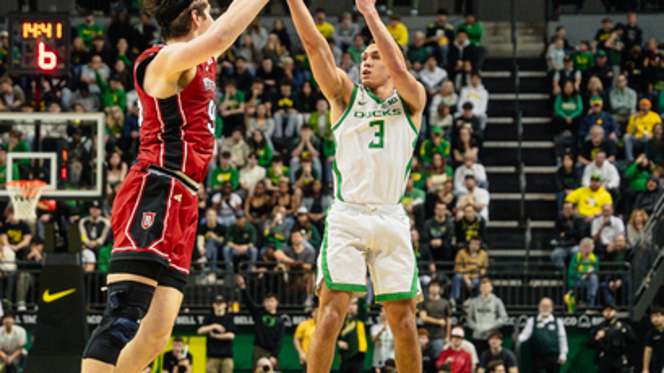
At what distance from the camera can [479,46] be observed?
86.5 feet

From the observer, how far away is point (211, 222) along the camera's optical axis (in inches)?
785

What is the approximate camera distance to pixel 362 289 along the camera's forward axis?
7.74 meters

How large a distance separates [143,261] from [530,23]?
23.0 meters

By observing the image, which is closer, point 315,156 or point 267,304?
point 267,304

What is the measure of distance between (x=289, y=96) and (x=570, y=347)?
7.42 m

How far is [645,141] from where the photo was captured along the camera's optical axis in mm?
22200

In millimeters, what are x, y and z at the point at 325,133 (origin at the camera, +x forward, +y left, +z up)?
(22485, 117, 945)

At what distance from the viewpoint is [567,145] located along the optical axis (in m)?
23.7

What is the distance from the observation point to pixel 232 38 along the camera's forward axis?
623 cm

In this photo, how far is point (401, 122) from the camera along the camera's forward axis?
26.1 ft

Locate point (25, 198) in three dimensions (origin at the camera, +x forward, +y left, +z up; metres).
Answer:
(16.17, 3.97, -0.16)

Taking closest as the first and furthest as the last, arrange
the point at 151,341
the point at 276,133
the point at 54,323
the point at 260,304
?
the point at 151,341 < the point at 54,323 < the point at 260,304 < the point at 276,133

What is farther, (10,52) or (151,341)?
(10,52)

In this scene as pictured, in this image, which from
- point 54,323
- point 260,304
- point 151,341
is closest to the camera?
point 151,341

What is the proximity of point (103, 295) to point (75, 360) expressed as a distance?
10.5 feet

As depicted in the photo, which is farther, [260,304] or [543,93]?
[543,93]

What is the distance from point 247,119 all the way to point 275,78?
161 centimetres

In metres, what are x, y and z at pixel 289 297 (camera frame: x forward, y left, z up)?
(19.17, 0.65, -1.70)

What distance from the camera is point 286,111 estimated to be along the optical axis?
23250 millimetres

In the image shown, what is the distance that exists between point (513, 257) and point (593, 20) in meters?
7.81

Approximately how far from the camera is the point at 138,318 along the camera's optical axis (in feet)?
21.3

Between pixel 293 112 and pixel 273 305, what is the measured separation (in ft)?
19.0
